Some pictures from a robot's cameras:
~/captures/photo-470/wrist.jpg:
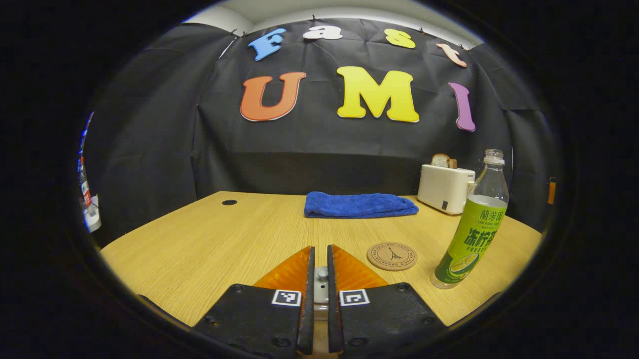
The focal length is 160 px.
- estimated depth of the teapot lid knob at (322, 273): 3.7in.
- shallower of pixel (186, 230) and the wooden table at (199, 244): The wooden table at (199, 244).
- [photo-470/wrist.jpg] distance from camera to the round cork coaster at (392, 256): 8.6in.
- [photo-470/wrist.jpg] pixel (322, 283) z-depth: 3.3in.
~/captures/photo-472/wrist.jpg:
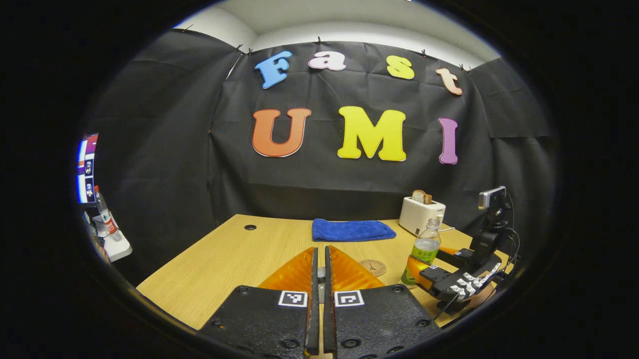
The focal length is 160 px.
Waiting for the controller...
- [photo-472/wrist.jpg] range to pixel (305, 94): 29.9in.
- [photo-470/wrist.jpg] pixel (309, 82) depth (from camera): 22.7in.
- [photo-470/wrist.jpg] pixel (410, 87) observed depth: 19.8in.
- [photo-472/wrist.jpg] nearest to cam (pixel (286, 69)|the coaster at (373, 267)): The coaster at (373, 267).
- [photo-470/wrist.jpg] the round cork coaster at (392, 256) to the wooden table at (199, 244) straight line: 13.7in.
